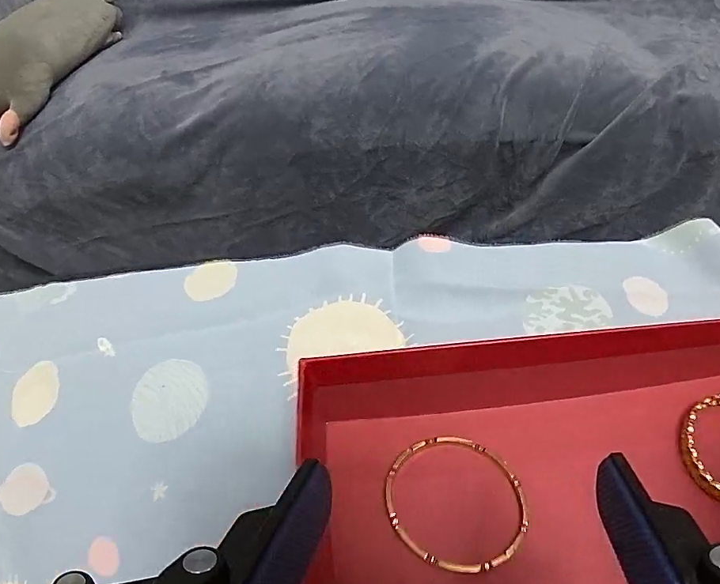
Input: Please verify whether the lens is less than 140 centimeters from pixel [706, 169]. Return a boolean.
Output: true
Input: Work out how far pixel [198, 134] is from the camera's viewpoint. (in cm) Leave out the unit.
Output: 64.3
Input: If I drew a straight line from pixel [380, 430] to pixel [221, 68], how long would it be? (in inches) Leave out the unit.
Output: 25.7
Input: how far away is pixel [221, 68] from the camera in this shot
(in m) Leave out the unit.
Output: 0.671
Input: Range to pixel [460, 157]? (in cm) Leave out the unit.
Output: 65.8
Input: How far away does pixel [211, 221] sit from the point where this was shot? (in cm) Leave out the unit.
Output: 72.2
